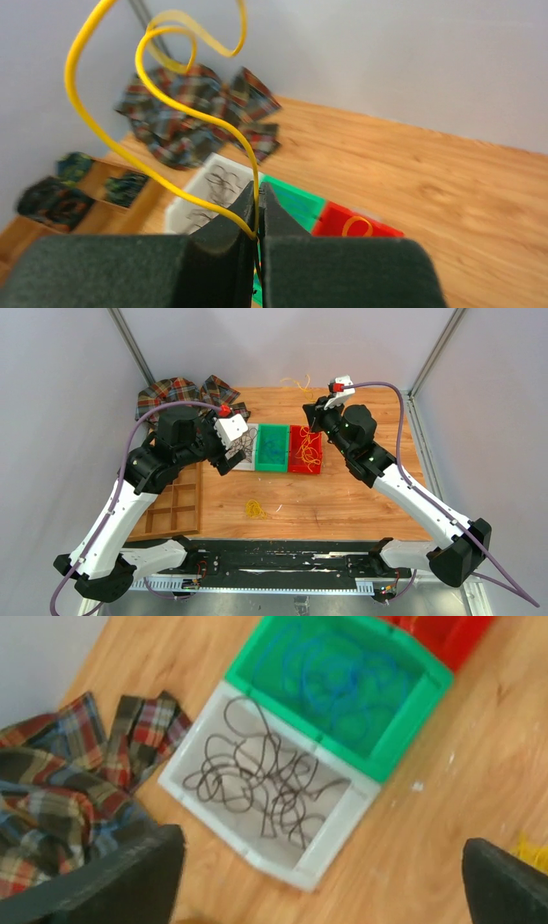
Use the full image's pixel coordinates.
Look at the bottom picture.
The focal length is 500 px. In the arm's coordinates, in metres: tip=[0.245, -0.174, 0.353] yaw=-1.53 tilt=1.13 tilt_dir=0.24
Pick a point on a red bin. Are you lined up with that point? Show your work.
Red bin: pixel (465, 624)
Going straight down, the gripper lands at: (466, 876)
Offset right in the image ≈ 0.015 m
Offset up in the image ≈ 0.219 m
Image right, in the arm's axes = (cos(yaw), sin(yaw)) = (cos(-1.53), sin(-1.53)) = (0.041, -0.999)
Image up, in the arm's axes = (-sin(yaw), cos(yaw)) = (0.999, 0.041)
Move = offset right × image right + offset up × image up = 0.015 × (0.041, -0.999) + 0.219 × (0.999, 0.041) = (0.219, -0.006) m
Goal = tip + move = (0.245, -0.174) + (0.219, -0.006) = (0.464, -0.180) m
Distance to move = √(0.219² + (-0.006)²) = 0.219 m
Lined up (within 0.02 m)? 0.219 ≥ 0.02, so no
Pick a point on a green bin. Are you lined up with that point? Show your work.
Green bin: pixel (394, 742)
Going straight down, the gripper lands at: (466, 876)
Offset right in the image ≈ -0.053 m
Offset up in the image ≈ 0.117 m
Image right, in the arm's axes = (cos(yaw), sin(yaw)) = (cos(-1.53), sin(-1.53)) = (0.041, -0.999)
Image up, in the arm's axes = (-sin(yaw), cos(yaw)) = (0.999, 0.041)
Move = offset right × image right + offset up × image up = -0.053 × (0.041, -0.999) + 0.117 × (0.999, 0.041) = (0.115, 0.058) m
Goal = tip + move = (0.245, -0.174) + (0.115, 0.058) = (0.360, -0.116) m
Distance to move = √(0.115² + 0.058²) = 0.129 m
Lined up (within 0.02 m)? 0.129 ≥ 0.02, so no
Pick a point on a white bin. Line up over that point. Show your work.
White bin: pixel (343, 836)
Going straight down, the gripper lands at: (466, 876)
Offset right in the image ≈ -0.106 m
Offset up in the image ≈ 0.034 m
Image right, in the arm's axes = (cos(yaw), sin(yaw)) = (cos(-1.53), sin(-1.53)) = (0.041, -0.999)
Image up, in the arm's axes = (-sin(yaw), cos(yaw)) = (0.999, 0.041)
Move = offset right × image right + offset up × image up = -0.106 × (0.041, -0.999) + 0.034 × (0.999, 0.041) = (0.030, 0.107) m
Goal = tip + move = (0.245, -0.174) + (0.030, 0.107) = (0.275, -0.067) m
Distance to move = √(0.030² + 0.107²) = 0.111 m
Lined up already (within 0.02 m)? 0.111 ≥ 0.02, so no
